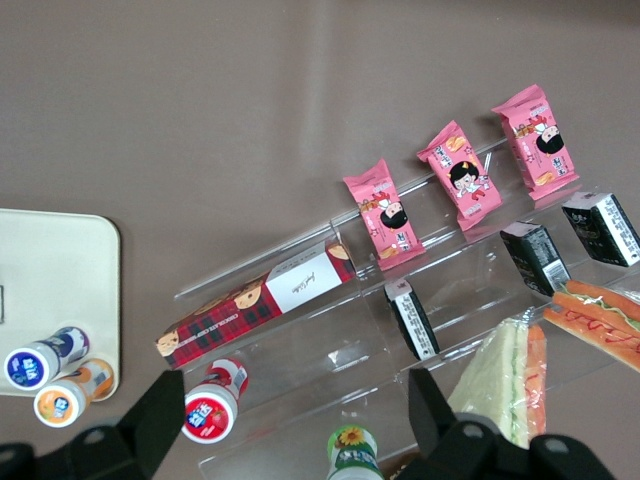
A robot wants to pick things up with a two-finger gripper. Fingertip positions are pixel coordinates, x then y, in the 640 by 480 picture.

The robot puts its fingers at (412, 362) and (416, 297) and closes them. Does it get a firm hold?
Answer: No

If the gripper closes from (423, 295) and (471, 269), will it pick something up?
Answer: No

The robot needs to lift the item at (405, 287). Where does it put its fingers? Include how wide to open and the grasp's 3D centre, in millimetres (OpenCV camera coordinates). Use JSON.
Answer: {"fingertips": [[389, 331], [433, 312]], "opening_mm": 52, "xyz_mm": [94, 89, 419]}

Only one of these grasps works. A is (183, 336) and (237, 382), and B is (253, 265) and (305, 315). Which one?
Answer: B

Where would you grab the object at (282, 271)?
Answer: [[245, 277], [272, 324]]

